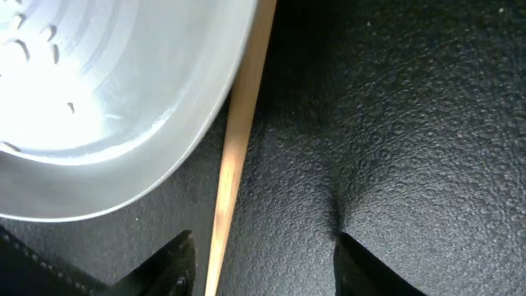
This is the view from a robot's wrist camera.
1. Are my fingertips within 4 in of the plate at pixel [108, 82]?
yes
2. In the image from the wrist camera, what shift lines the gripper up on the chopstick? Answer in a sentence.
To center the chopstick on the tool axis, the gripper moves 0.3 in to the left and 1.4 in up.
3. Compute the depth of the chopstick in camera coordinates. Answer in a sentence.
From the viewpoint of this photo, the chopstick is 3.5 in away.
